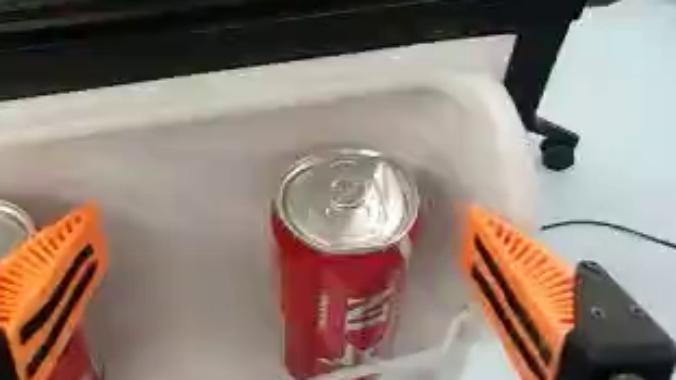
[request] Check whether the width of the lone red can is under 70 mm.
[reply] yes
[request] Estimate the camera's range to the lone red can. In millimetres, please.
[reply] 187 mm
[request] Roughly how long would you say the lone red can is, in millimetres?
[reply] 87 mm
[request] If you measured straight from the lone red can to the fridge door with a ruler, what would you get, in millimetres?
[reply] 74 mm
